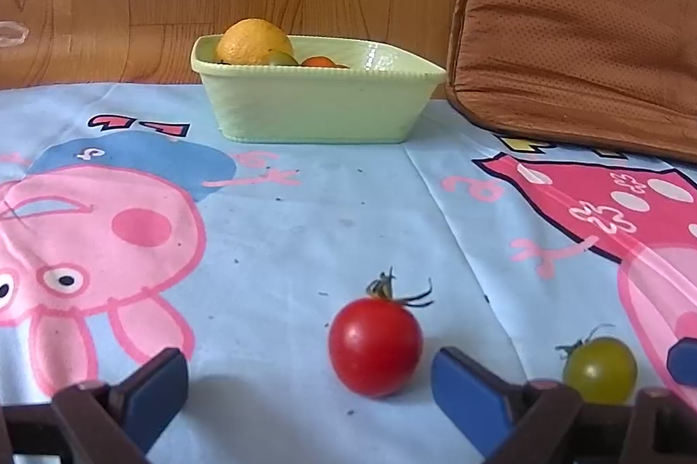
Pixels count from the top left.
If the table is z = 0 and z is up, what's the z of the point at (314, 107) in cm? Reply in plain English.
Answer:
It's 2.5 cm up.
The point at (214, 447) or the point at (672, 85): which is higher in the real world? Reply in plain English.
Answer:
It's the point at (672, 85).
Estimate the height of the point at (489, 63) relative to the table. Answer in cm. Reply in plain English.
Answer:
Its height is 2.7 cm.
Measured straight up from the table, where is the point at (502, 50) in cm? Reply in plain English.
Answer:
Its height is 4.3 cm.
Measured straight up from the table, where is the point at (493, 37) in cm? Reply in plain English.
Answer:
It's 5.5 cm up.
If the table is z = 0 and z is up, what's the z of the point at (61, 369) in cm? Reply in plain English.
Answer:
Its height is 0.0 cm.
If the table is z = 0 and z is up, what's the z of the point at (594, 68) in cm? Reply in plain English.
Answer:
It's 4.2 cm up.
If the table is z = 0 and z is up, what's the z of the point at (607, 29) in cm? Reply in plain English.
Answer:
It's 9.1 cm up.
